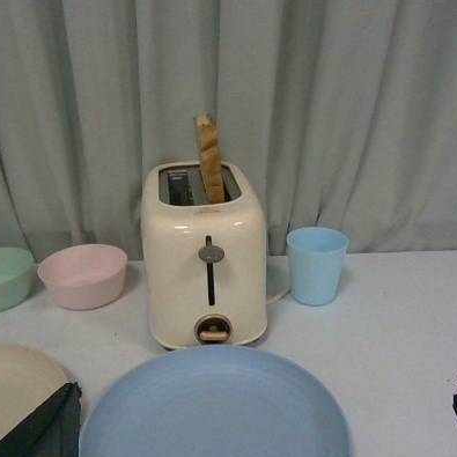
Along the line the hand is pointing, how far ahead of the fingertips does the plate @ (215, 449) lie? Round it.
around 8 inches
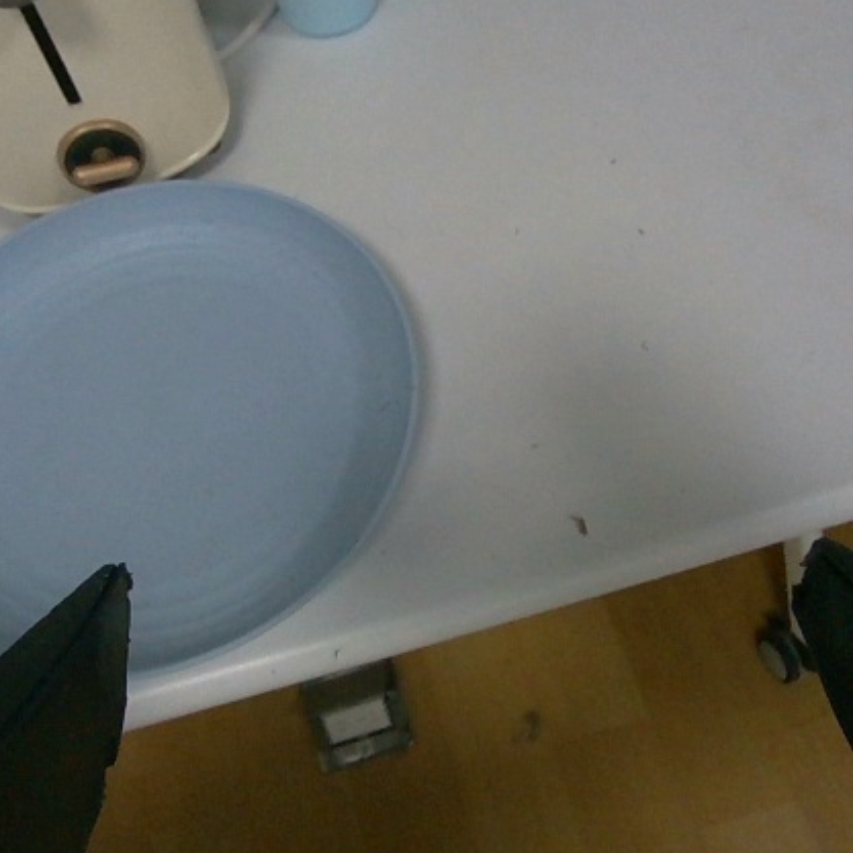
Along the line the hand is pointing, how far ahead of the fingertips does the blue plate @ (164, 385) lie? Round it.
around 9 inches
